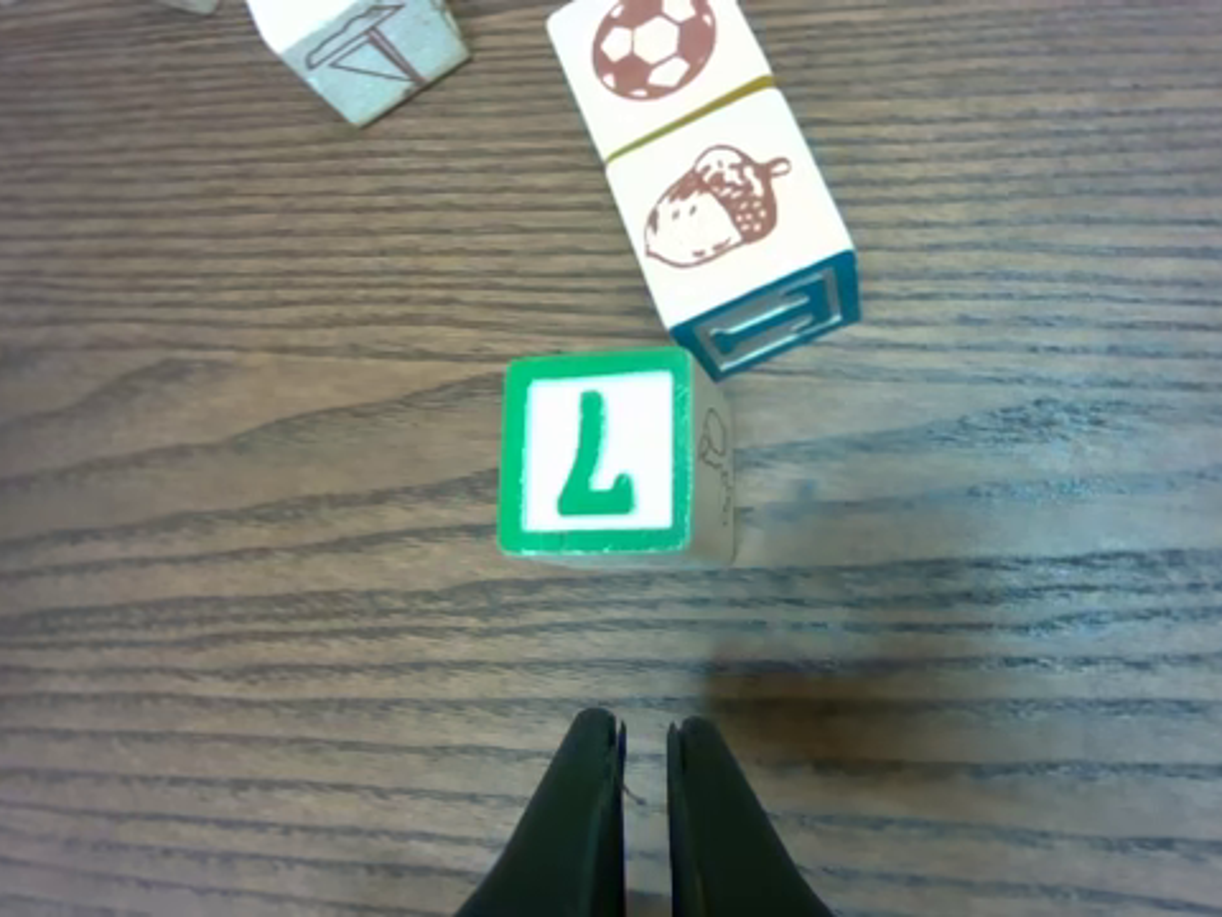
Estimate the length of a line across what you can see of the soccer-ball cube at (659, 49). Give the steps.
True size ≈ 2.0 cm
Endpoints: (594, 49), (711, 49)
Size in pixels = 711 - 594 = 117 px
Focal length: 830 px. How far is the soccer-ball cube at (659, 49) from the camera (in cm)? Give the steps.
Distance = focal length * true size / size in pixels = 830 * 2.0 / 117 = 14.2 cm
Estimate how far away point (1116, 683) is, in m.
0.124
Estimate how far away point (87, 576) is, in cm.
17.7
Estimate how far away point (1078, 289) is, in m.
0.137
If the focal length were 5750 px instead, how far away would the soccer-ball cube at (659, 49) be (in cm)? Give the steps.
Distance = focal length * true size / size in pixels = 5750 * 2.0 / 117 = 98.3 cm
